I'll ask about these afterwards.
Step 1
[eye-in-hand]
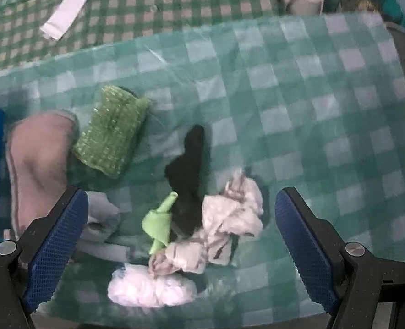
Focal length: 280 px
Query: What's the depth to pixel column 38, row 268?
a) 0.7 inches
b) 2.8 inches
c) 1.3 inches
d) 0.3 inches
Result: b) 2.8 inches
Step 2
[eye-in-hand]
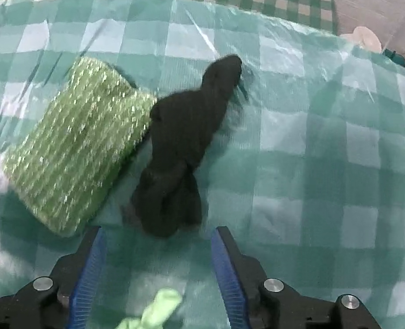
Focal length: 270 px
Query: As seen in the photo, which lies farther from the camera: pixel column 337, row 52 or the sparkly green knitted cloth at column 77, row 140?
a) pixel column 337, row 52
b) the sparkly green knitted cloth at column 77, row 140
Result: a) pixel column 337, row 52
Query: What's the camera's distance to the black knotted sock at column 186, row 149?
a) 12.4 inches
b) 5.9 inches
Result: b) 5.9 inches
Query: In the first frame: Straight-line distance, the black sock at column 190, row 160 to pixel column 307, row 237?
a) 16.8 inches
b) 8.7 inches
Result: b) 8.7 inches
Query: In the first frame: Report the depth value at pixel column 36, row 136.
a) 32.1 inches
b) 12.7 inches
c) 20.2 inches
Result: b) 12.7 inches
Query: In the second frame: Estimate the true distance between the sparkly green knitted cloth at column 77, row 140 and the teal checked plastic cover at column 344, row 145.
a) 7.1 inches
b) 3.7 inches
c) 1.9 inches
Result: a) 7.1 inches
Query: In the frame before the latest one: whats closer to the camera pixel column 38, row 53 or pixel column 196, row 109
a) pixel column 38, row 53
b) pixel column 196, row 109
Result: b) pixel column 196, row 109
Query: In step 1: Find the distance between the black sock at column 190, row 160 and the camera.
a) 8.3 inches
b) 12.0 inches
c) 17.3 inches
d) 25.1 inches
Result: b) 12.0 inches
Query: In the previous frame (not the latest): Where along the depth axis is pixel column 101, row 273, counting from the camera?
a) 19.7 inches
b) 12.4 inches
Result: b) 12.4 inches
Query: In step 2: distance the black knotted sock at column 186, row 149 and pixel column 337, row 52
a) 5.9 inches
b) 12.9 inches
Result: a) 5.9 inches
